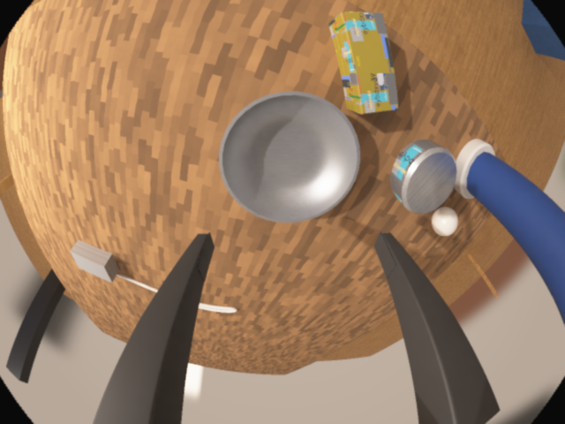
deeper object, the bowl at (290, 156) vs the box at (365, 62): the bowl
deeper object, pixel (349, 248) vs the can at (423, 176): pixel (349, 248)
deeper object, pixel (203, 190) vs pixel (460, 67): pixel (460, 67)
deeper object, the block at (94, 261) vs pixel (156, 64): the block at (94, 261)
deeper object, pixel (56, 252) vs the ball at (444, 221): pixel (56, 252)
deeper object, pixel (421, 117) vs pixel (197, 352): pixel (197, 352)
dist the box at (365, 62) to the can at (423, 176): 127 mm
Euclidean distance the bowl at (290, 156) to the ball at (444, 221): 225 mm
